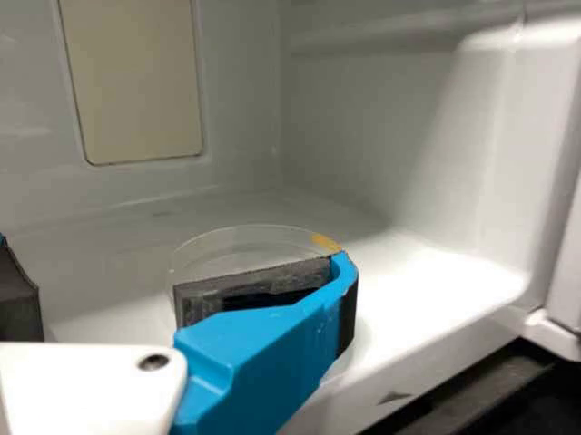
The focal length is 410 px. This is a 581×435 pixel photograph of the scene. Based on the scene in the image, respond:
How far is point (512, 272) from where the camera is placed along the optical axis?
224 mm

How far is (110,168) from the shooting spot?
1.152 feet

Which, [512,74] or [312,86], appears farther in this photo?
[312,86]

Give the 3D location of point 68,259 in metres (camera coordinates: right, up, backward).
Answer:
(-0.143, -0.030, -0.268)

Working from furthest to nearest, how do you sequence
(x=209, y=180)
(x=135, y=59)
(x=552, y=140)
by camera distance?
(x=209, y=180), (x=135, y=59), (x=552, y=140)

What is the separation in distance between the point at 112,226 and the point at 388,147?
0.22 meters

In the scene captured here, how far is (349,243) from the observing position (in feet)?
0.93

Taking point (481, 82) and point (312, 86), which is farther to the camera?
point (312, 86)

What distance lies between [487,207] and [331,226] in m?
0.12

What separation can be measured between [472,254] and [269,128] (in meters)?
0.24

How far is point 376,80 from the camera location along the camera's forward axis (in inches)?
11.39

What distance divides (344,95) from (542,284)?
190mm

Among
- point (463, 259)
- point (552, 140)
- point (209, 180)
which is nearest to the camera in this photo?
point (552, 140)

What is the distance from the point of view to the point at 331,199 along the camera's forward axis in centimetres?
36.1

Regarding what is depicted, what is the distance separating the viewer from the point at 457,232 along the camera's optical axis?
25.0cm

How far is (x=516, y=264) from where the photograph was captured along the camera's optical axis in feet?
0.73

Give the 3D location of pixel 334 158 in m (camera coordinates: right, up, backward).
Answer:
(0.040, 0.048, -0.348)

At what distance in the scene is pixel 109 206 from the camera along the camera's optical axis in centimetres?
35.7

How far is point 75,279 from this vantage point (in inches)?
9.51

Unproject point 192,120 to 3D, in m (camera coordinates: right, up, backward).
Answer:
(-0.087, 0.086, -0.377)

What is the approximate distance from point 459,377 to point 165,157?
11.43 inches

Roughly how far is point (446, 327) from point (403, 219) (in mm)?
108

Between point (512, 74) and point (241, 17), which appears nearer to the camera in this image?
point (512, 74)
